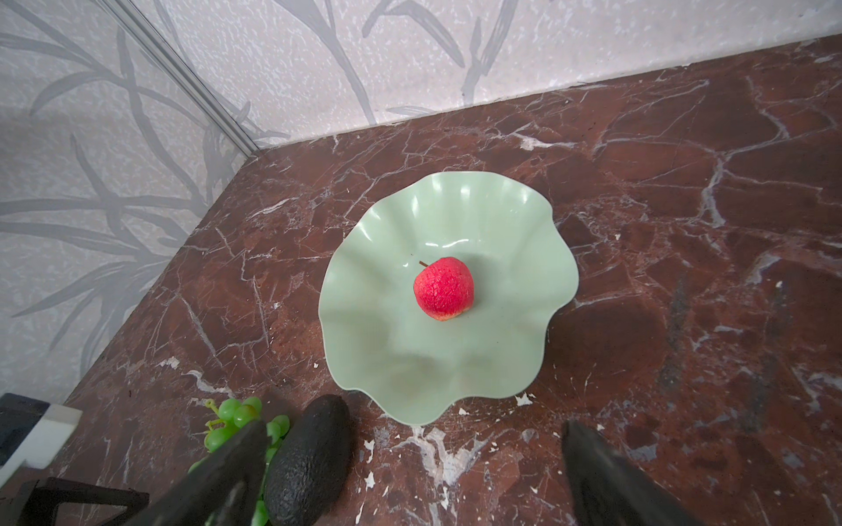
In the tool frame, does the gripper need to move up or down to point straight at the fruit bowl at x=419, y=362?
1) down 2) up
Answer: 1) down
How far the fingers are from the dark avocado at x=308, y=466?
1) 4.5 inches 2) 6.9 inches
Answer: 2) 6.9 inches
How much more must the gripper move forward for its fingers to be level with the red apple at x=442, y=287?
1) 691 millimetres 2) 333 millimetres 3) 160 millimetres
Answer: 3) 160 millimetres
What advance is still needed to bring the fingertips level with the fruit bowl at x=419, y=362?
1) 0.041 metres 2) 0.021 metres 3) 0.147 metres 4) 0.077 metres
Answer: 3) 0.147 metres
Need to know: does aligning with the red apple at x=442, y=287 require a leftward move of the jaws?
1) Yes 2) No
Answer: 2) No
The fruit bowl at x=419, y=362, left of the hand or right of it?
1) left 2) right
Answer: 2) right
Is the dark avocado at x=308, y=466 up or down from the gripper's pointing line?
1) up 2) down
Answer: 2) down
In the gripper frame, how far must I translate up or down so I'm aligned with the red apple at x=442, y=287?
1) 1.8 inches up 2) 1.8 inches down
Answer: 2) 1.8 inches down
